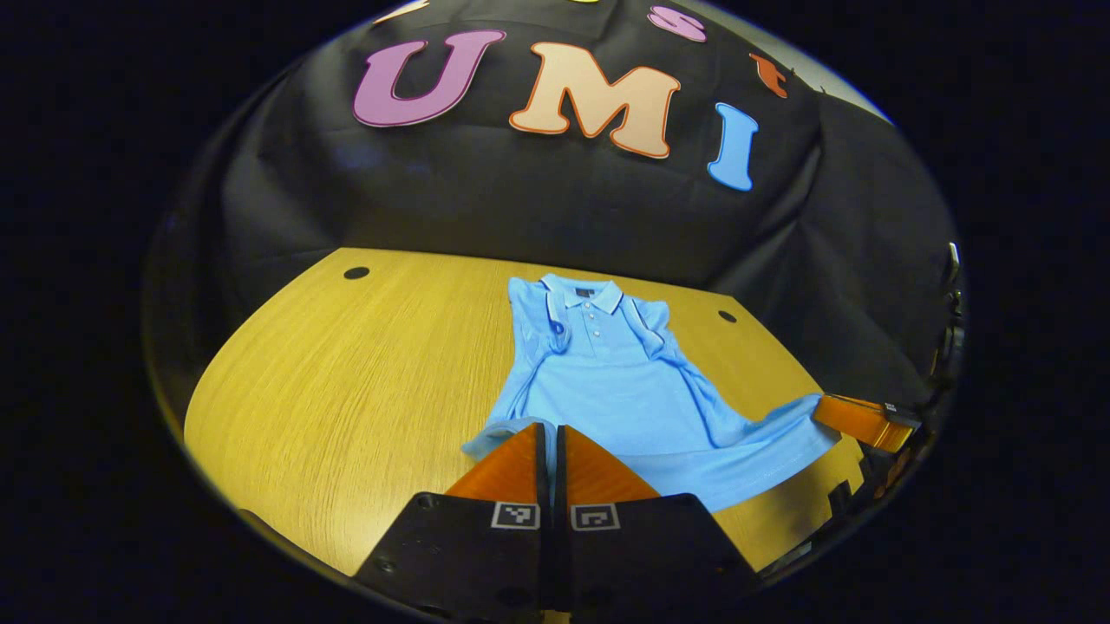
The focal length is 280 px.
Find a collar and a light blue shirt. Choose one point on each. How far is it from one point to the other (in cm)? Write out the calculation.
Collar: at (607, 297), depth ≈ 49.4 cm
Light blue shirt: at (607, 380), depth ≈ 32.0 cm
Gap in the image plane ≈ 12.9 cm
Depth gap = 49.4 − 32.0 = 17.4 cm
Total distance = √(gap in the image plane² + depth gap²) = √(12.9² + 17.4²) = 21.7 cm
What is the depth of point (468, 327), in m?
0.366
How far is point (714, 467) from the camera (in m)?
0.192
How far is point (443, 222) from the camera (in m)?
0.510
